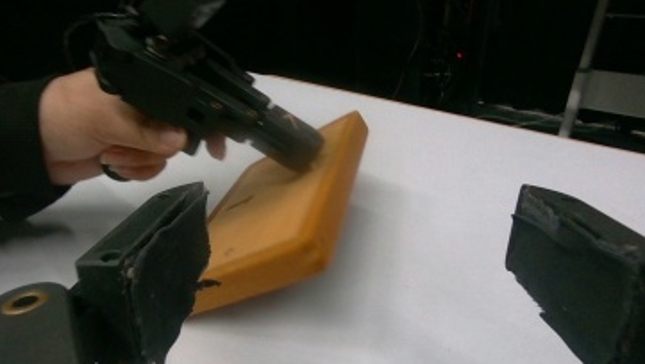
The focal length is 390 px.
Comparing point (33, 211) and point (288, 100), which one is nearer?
point (33, 211)

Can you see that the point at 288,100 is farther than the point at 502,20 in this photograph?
No

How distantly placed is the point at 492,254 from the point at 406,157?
156mm

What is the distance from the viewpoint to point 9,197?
0.843ft

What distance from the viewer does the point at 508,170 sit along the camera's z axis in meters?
0.372

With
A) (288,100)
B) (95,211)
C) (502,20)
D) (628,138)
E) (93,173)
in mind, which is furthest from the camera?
(628,138)

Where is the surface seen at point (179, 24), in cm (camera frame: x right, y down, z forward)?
(-7.4, -8.2, 20.1)

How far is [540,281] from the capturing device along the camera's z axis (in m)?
0.084

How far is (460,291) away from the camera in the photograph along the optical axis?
242 mm

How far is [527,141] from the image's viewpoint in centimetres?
42.4

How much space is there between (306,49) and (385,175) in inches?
59.32

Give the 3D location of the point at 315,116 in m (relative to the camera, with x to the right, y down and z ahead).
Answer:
(-0.009, -0.086, 0.517)

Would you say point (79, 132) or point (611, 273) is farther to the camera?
point (79, 132)

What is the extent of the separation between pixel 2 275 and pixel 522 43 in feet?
6.258

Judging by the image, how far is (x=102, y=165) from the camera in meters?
0.255

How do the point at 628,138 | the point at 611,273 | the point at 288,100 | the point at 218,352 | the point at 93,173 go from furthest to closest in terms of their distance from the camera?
the point at 628,138 → the point at 288,100 → the point at 93,173 → the point at 218,352 → the point at 611,273

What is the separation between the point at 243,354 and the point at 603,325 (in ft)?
0.602

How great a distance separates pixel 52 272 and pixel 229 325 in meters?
0.148

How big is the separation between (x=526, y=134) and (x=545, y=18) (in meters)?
1.489

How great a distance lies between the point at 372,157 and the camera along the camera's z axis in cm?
40.7

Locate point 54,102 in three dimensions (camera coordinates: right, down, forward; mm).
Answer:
(-158, -47, 226)

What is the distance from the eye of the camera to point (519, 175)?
0.362m

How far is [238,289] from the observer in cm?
20.1
